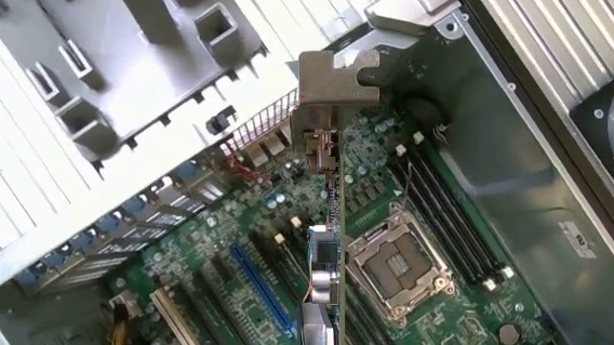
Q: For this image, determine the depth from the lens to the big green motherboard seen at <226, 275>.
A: 38.7cm
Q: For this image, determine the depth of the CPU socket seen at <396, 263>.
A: 39.3cm
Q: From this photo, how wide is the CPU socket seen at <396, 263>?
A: 7.3cm
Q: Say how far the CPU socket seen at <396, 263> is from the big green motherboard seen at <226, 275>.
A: 15.6cm
